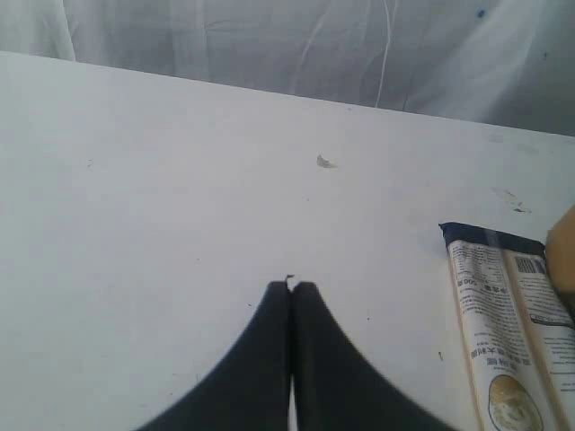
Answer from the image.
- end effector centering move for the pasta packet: right by 0.150 meters and down by 0.123 meters
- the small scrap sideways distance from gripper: right by 0.045 meters
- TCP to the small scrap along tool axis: 0.417 meters
